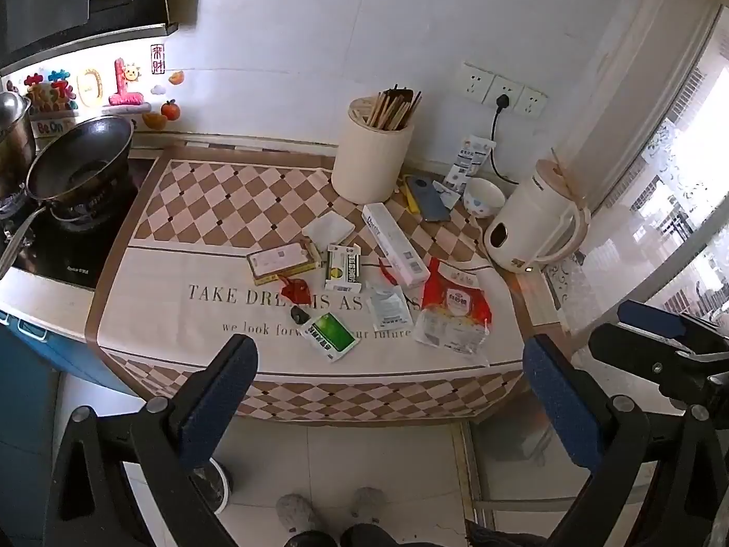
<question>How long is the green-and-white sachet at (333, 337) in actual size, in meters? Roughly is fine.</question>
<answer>0.06 meters</answer>
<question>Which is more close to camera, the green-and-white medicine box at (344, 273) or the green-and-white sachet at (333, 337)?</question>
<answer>the green-and-white sachet</answer>
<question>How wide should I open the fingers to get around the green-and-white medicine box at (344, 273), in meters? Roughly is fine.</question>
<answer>0.05 meters</answer>
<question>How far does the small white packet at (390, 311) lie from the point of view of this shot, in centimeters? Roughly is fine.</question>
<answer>44 centimeters</answer>
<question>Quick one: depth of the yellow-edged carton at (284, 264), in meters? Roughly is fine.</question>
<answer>0.43 meters</answer>
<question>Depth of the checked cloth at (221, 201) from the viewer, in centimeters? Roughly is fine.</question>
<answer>47 centimeters</answer>
